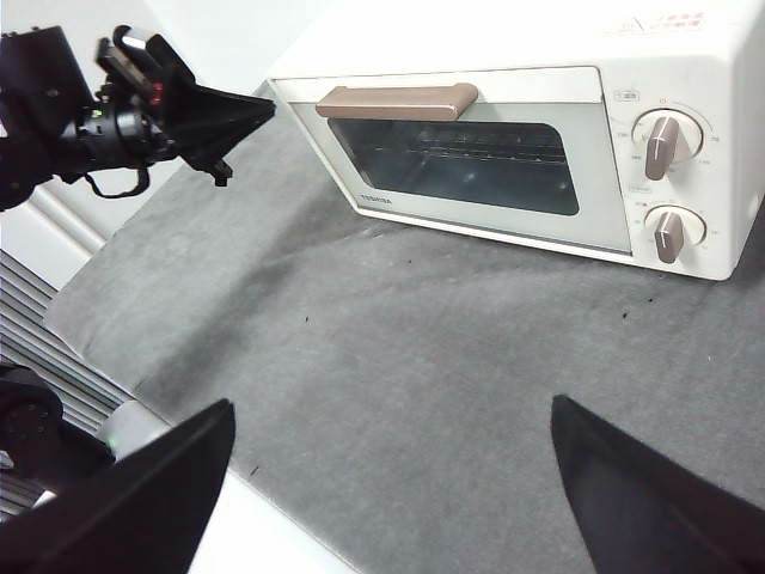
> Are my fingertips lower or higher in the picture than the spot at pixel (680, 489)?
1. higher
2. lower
1
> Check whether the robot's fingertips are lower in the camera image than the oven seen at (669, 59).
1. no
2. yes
2
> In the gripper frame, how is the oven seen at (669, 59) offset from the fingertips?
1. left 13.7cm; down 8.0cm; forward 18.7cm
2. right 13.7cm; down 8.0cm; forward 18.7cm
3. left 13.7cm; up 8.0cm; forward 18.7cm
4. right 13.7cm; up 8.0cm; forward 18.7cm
4
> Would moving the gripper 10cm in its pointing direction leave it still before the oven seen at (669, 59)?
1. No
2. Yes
2
